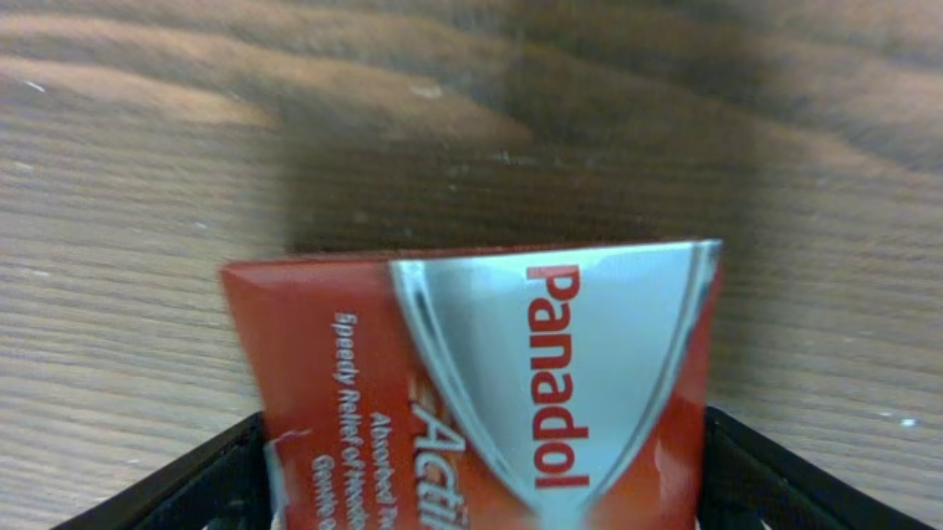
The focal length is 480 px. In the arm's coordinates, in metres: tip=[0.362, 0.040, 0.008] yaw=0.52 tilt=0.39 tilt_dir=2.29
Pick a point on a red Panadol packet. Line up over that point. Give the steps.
Red Panadol packet: pixel (482, 376)
Going straight down, the gripper lands at: (470, 434)
Offset right in the image ≈ 0.004 m
Offset up in the image ≈ 0.017 m
Image right, in the arm's axes = (cos(yaw), sin(yaw)) = (cos(0.52), sin(0.52)) = (0.868, 0.497)
Image up, in the arm's axes = (-sin(yaw), cos(yaw)) = (-0.497, 0.868)
Move = offset right × image right + offset up × image up = 0.004 × (0.868, 0.497) + 0.017 × (-0.497, 0.868) = (-0.005, 0.017) m
Target = tip + move = (0.362, 0.040) + (-0.005, 0.017) = (0.357, 0.057) m
Distance to move = √((-0.005)² + 0.017²) = 0.018 m
Lined up before the move (within 0.02 m)? 0.018 < 0.02, so yes
